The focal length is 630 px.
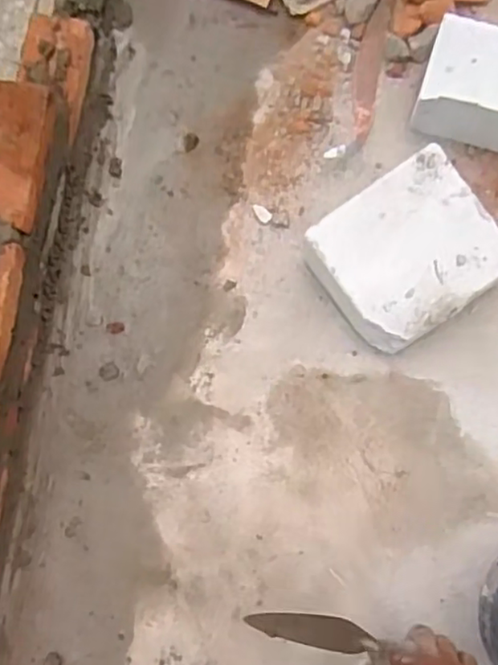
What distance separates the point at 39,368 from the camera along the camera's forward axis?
3.102ft

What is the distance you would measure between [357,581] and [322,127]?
26.59 inches

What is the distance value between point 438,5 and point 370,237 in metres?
0.380

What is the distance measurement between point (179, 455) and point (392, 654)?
417 mm

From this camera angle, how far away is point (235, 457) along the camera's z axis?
35.87 inches

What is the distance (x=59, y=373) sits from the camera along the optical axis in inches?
37.48

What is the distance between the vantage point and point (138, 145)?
1025 mm

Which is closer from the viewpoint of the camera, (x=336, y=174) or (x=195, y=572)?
(x=195, y=572)

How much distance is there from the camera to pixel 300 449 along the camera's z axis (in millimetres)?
914

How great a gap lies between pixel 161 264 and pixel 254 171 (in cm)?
19.6

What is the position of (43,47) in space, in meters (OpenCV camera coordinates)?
(-0.285, -0.388, 0.988)

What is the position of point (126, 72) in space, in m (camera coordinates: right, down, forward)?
(-0.182, -0.380, 1.048)

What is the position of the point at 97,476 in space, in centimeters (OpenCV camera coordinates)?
(-22.1, 21.2, 91.6)

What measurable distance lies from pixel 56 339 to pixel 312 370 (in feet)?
1.248

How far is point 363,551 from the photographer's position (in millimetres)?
887

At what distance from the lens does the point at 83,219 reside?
1005 millimetres

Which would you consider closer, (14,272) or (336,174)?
(14,272)

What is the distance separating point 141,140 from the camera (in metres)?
1.027

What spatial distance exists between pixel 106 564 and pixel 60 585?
2.82 inches

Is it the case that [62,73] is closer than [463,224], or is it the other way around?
[463,224]

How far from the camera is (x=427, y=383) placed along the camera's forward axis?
91.7 centimetres
